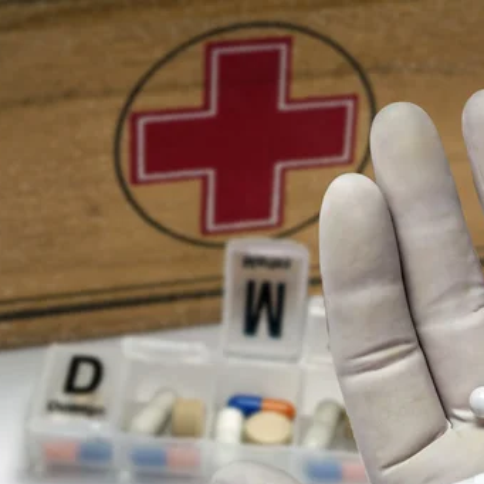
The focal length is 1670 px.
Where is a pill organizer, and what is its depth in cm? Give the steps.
Location: (206, 375)
Endpoints: (27, 437), (325, 347)
Size in the image = sqrt((325 - 27)^2 + (437 - 347)^2) = 311 px
True size: about 9.3 cm
Distance from the camera = focal length * true size / size in the image = 1670 * 9.3 / 311 = 49.9 cm
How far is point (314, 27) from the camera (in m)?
0.473
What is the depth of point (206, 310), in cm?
53.0
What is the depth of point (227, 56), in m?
0.473
